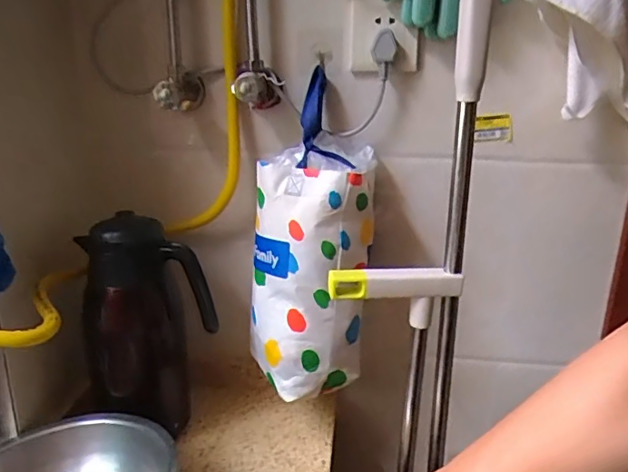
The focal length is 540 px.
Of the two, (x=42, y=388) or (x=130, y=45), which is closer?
(x=42, y=388)

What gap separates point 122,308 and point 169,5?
0.412 meters

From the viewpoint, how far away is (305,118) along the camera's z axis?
26.16 inches

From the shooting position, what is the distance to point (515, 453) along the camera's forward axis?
1.238ft

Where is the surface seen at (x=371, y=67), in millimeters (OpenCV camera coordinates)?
(72, -212, 675)

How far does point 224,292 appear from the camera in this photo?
78.4 cm

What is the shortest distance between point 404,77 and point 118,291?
1.406 ft

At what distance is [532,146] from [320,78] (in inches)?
11.17

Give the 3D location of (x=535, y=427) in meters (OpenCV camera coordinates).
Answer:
(0.157, 0.135, 0.379)

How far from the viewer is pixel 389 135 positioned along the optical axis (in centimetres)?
69.0

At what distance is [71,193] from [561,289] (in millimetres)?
700

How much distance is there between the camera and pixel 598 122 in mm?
674

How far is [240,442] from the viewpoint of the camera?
2.318 ft

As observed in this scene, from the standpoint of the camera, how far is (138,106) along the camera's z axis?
669 mm

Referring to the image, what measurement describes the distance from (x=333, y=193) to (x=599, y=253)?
1.298 ft

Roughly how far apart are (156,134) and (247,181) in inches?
5.38

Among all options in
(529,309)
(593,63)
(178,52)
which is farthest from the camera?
(178,52)

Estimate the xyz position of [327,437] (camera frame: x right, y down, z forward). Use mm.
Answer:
(18, 268, 716)

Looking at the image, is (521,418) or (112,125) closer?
(521,418)

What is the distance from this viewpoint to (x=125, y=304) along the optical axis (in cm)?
63.0

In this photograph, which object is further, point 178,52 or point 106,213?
point 178,52

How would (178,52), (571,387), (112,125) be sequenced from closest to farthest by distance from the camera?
(571,387) < (112,125) < (178,52)

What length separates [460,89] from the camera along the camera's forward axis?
1.651ft
